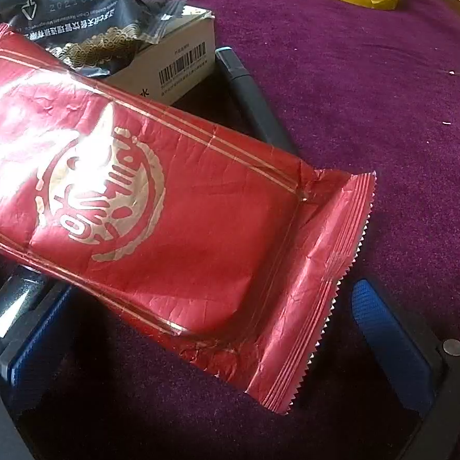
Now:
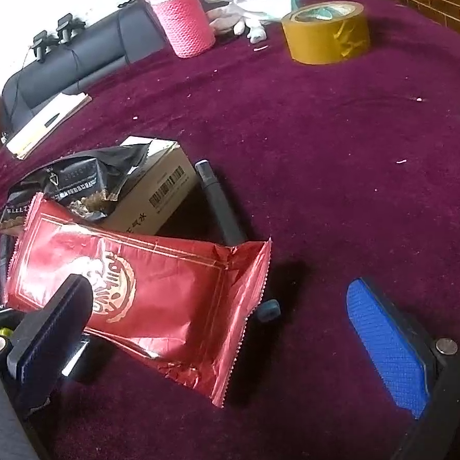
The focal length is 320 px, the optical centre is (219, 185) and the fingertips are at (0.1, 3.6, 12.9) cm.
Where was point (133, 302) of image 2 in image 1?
[154, 229]
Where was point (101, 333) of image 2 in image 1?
[79, 280]
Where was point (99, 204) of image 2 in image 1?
[110, 49]
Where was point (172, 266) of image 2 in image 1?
[236, 178]
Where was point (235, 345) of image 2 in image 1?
[317, 324]
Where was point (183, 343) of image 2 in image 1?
[232, 311]
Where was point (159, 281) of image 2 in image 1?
[209, 199]
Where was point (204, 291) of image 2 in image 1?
[276, 229]
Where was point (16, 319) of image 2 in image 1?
out of view
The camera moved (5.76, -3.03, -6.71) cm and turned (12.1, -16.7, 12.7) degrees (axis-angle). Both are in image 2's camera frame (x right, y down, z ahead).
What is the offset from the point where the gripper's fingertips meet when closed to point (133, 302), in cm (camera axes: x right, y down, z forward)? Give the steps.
Same point in image 1: (154, 229)
Lens distortion: significant, but it mostly cancels in the depth
With the camera's turn undone = (154, 229) rotated by (-12.1, 16.7, -12.7) degrees = (266, 303)
Parallax in x = 266 - 133 = 133 px
Pixels from centre = 266 - 219 = 47 px
Depth = (focal length × move right - pixels from centre × move ahead) / parallax = (320 × 5.76 - 47 × (-6.71)) / 133 = (1843.2 - (-315.37)) / 133 = 2158.57 / 133 = 16.2 cm
Right of the camera ≈ -4.7 cm
Down from the camera ≈ 6.4 cm
Offset = (right, down, depth) - fingertips = (-4.7, 6.4, 16.2) - (0.1, 3.6, 12.9) = (-4.8, 2.8, 3.3) cm
Between the fingers? no
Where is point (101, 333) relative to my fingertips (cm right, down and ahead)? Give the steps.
Same point in image 1: (79, 280)
Lens distortion: too large to triangulate
Depth by eye ≈ 15.3 cm
Right of the camera ≈ -6.4 cm
Down from the camera ≈ 8.1 cm
Offset = (right, down, depth) - fingertips = (-6.4, 8.1, 15.3) - (0.1, 3.6, 12.9) = (-6.5, 4.5, 2.4) cm
Between the fingers? no
